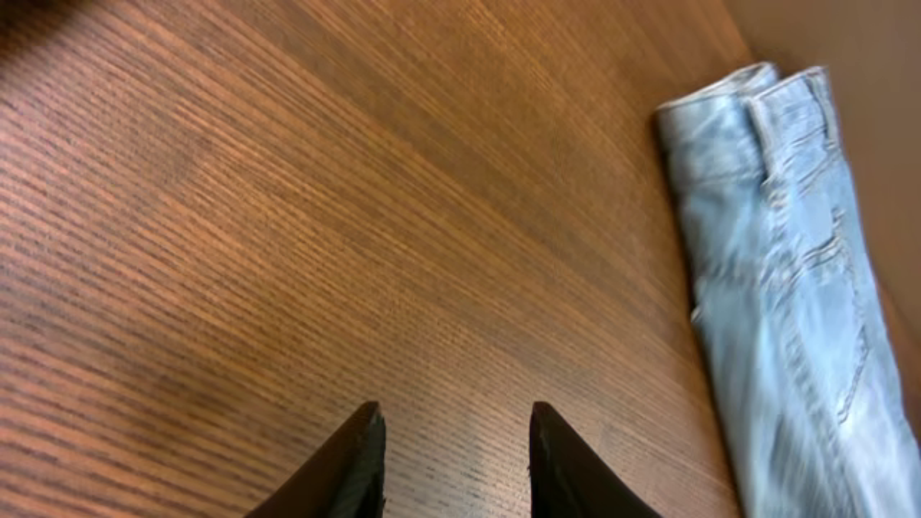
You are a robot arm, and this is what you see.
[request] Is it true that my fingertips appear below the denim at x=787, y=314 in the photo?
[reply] yes
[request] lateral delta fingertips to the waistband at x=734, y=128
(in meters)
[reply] 0.123 m right
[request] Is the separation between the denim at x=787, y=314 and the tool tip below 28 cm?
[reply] yes
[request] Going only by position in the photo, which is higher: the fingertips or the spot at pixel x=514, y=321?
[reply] the spot at pixel x=514, y=321
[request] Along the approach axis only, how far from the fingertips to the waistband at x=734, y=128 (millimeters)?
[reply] 142 mm
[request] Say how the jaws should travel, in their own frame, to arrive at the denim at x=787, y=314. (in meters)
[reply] 0.151 m right, 0.044 m down, 0.110 m forward
